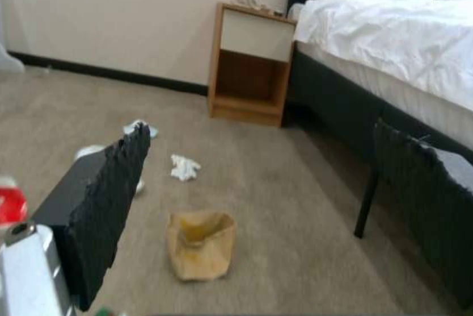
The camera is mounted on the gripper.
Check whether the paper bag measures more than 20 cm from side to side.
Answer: no
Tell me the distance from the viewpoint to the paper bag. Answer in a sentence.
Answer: Measured from the camera, the paper bag is 67.0 cm away.
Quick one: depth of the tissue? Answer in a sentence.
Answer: The distance from the camera to the tissue is 97.9 cm.
